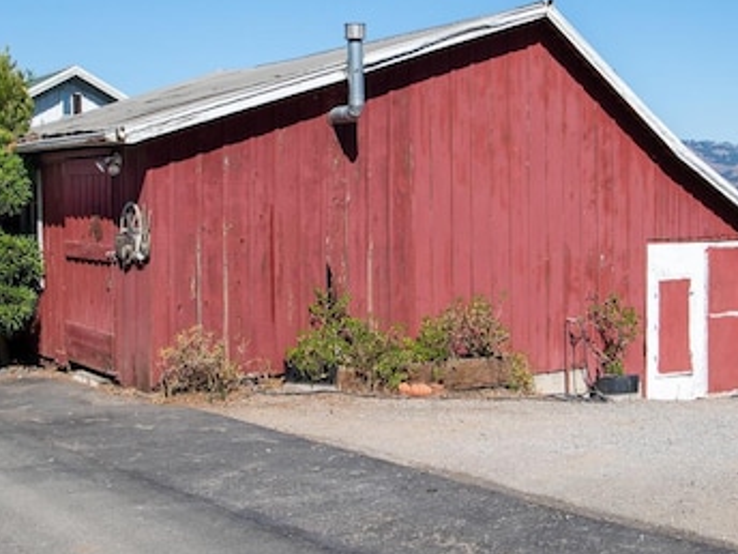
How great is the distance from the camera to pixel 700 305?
59.2 feet

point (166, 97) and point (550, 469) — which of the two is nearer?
point (550, 469)

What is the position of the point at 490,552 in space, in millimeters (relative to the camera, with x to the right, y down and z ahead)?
(714, 1620, 6802)

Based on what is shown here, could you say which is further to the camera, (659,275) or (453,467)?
(659,275)

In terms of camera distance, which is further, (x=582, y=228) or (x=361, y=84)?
(x=582, y=228)

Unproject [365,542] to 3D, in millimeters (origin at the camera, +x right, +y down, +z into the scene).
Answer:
(-20, 1618, 7058)

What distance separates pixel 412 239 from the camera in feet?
47.9

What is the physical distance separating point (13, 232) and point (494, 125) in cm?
693

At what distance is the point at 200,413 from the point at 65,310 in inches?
164

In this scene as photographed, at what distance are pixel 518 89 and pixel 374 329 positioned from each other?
410cm

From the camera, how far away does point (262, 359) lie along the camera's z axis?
43.4ft

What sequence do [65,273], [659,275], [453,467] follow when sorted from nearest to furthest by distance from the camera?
1. [453,467]
2. [65,273]
3. [659,275]

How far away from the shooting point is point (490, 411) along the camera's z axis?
12289mm

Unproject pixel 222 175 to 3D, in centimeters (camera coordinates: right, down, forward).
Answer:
(-168, -116, 1289)

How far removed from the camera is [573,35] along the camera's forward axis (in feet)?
51.0

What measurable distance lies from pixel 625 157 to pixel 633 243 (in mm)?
1299

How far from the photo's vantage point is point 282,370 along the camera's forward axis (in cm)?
1343

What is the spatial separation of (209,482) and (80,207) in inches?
256

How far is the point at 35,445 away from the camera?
10061 millimetres

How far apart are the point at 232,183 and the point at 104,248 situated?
5.87 ft

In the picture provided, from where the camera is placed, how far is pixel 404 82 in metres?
14.4

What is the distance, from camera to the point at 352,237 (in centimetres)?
1407

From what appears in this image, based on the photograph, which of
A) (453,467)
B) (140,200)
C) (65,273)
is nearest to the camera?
(453,467)
